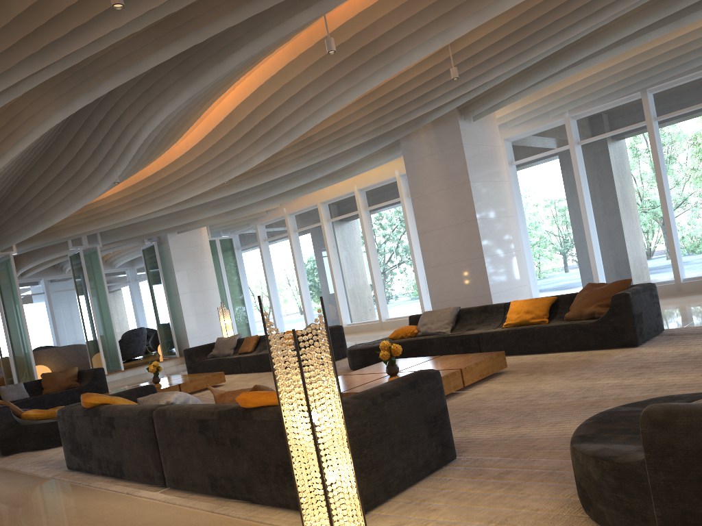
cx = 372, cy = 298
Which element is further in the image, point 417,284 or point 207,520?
point 417,284

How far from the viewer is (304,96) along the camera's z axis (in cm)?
797

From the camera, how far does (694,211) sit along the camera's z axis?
10.2 meters

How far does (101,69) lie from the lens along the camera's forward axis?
5.90 metres

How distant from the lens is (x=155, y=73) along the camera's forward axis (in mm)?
6533

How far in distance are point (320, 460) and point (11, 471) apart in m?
5.18

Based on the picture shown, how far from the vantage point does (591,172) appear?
1121 cm

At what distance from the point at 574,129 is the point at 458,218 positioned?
3.08m

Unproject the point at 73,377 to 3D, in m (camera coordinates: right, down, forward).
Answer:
(-5.58, 1.49, 11.36)

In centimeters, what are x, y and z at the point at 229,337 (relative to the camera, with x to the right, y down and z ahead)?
(-290, 80, 1236)

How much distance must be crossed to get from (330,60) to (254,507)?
540 cm

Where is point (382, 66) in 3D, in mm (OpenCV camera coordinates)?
(128, -2737, 7187)

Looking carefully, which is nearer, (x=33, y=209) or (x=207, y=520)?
(x=207, y=520)

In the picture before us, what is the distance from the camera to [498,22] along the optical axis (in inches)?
279

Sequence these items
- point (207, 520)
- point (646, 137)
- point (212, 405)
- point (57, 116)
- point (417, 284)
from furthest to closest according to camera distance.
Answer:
point (417, 284)
point (646, 137)
point (57, 116)
point (212, 405)
point (207, 520)

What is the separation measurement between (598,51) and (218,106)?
210 inches

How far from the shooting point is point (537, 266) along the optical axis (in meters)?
12.2

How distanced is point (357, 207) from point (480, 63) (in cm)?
729

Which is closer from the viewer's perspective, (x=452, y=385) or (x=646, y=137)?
(x=452, y=385)

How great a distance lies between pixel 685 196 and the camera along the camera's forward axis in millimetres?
10230

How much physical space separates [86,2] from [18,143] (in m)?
3.26

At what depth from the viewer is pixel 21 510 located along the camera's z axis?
14.8 ft

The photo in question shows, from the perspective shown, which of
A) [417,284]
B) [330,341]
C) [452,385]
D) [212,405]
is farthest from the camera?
[417,284]
